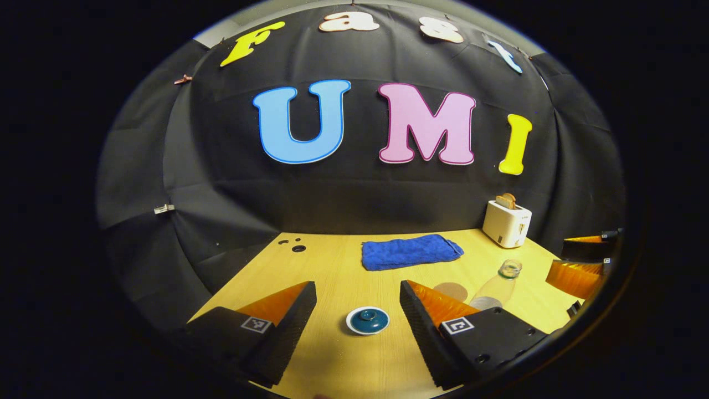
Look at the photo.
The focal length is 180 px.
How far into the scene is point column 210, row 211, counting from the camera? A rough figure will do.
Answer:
58 cm.
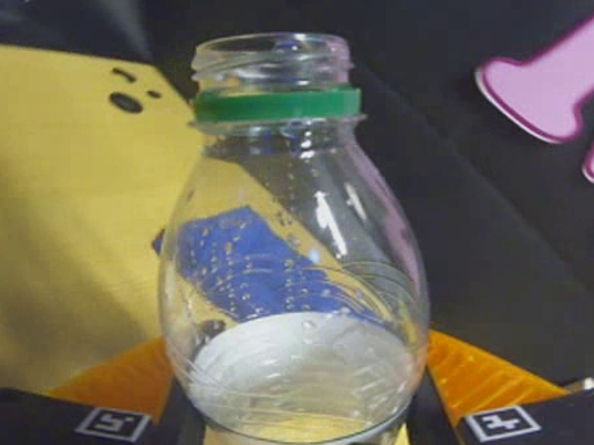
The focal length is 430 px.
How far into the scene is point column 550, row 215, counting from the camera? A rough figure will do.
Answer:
42 cm.
